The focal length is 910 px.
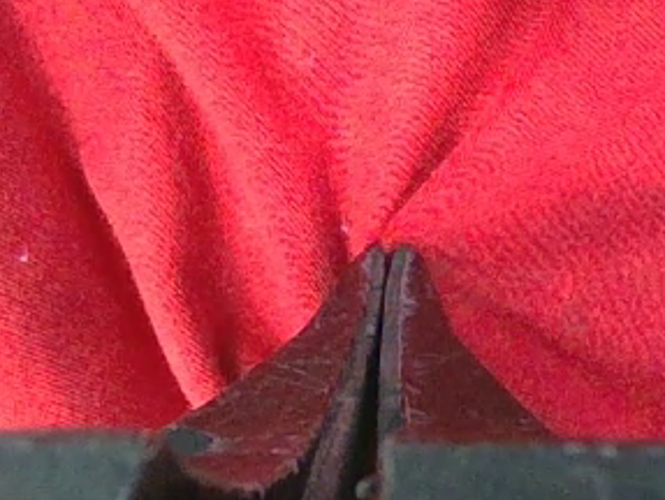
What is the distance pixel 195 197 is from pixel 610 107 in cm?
6.5

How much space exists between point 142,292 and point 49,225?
1.8cm

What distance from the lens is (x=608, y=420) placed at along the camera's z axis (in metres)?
0.142

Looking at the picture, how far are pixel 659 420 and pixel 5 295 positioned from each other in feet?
0.345

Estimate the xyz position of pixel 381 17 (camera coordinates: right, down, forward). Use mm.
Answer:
(7, -32, 125)

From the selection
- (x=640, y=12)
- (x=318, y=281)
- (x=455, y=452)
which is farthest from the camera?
(x=318, y=281)

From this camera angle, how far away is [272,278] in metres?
0.147

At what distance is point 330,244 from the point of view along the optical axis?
14.2 cm

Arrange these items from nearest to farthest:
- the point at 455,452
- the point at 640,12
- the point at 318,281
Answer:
the point at 455,452
the point at 640,12
the point at 318,281

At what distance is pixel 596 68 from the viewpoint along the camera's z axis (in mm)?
125

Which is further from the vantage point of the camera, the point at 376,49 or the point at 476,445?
the point at 376,49

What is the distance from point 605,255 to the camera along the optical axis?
13.1 centimetres

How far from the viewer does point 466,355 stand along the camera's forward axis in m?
0.100

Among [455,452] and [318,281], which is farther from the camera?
[318,281]

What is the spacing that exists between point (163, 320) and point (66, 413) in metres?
0.024

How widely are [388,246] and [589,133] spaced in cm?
3.5

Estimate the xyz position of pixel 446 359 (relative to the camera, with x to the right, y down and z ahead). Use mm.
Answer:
(12, 12, 99)

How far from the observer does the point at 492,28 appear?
0.411 feet

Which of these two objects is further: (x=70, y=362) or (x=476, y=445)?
(x=70, y=362)

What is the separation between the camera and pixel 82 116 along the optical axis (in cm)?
14.7

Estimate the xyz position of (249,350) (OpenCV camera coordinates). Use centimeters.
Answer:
(-1.3, 1.6, 15.4)

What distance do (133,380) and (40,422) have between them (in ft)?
0.053

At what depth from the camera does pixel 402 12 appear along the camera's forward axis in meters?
0.123
